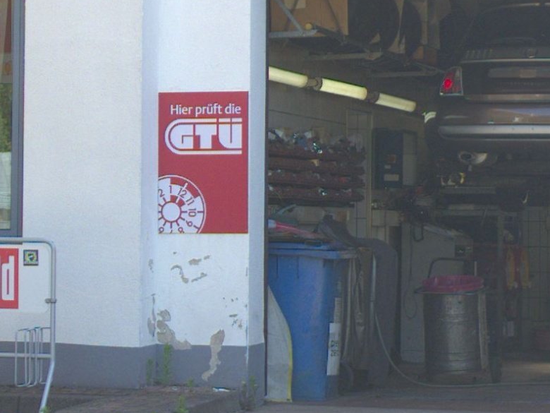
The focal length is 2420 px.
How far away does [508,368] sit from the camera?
17921 mm

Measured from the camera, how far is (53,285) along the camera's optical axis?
14434 mm

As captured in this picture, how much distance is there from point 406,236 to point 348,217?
6.72 feet

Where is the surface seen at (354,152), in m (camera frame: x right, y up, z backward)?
(0.60, 0.41, -18.32)

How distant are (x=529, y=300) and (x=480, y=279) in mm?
3668

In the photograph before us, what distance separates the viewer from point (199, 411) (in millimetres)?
14150

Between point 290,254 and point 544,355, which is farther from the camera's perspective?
point 544,355

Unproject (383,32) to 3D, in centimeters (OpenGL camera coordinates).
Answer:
(77, 122, -1711)

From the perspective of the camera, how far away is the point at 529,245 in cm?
2200

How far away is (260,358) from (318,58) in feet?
10.3

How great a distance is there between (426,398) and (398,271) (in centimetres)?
91

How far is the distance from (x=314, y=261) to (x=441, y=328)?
16.1 ft

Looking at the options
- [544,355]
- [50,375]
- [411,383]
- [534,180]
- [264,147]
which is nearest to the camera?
[50,375]

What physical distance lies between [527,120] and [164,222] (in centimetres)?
331

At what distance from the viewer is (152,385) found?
15263mm

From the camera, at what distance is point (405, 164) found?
2021 cm

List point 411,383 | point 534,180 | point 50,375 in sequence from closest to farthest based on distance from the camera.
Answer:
point 50,375 → point 411,383 → point 534,180

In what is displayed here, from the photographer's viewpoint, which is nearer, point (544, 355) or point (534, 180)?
point (534, 180)

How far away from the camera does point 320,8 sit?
55.4 ft

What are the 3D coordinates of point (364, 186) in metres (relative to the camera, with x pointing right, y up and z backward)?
(0.68, 0.15, -18.48)

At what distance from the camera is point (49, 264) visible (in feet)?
47.3

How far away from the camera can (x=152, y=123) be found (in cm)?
1532
